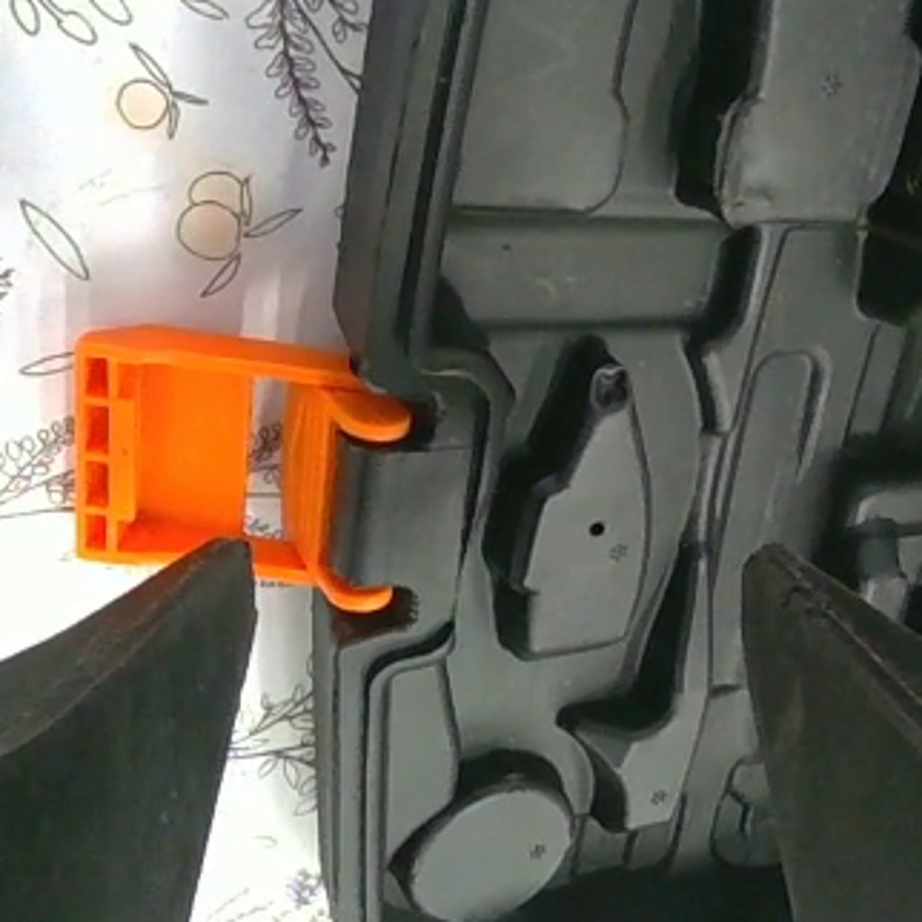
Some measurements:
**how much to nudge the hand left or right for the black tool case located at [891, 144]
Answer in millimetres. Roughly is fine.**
Estimate: 63 mm right.

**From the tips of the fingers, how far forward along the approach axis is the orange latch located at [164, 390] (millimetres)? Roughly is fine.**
About 29 mm.

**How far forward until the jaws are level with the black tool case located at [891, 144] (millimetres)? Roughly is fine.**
64 mm ahead.

